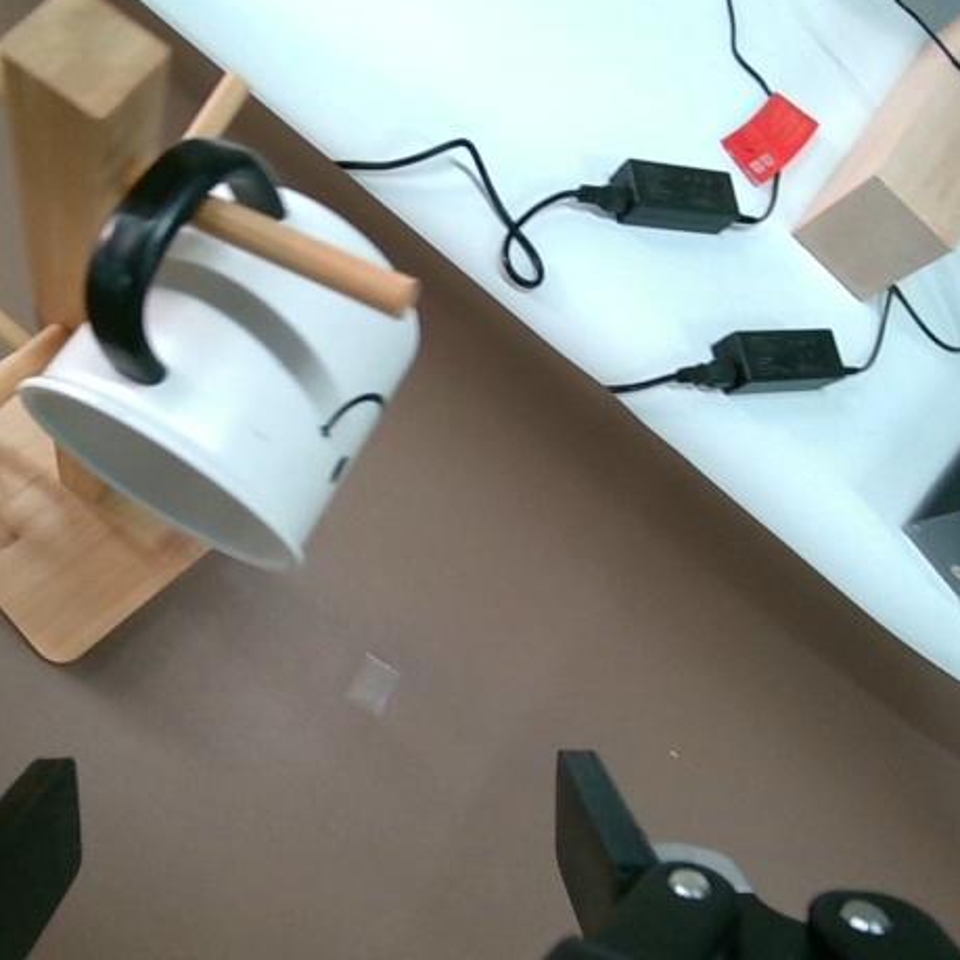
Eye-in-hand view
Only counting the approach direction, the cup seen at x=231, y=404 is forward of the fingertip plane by 4.9 cm.
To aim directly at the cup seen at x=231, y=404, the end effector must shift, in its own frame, up.
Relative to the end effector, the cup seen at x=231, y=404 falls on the left.
